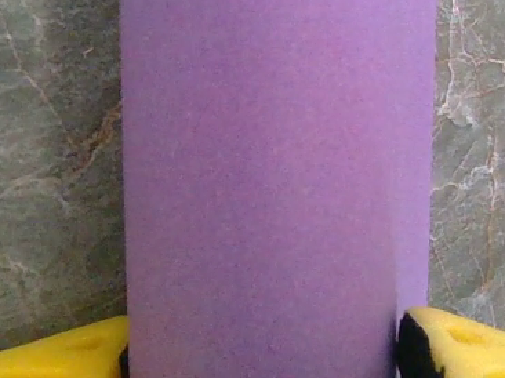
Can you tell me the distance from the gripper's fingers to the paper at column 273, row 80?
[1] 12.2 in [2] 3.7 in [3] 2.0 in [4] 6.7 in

[3]

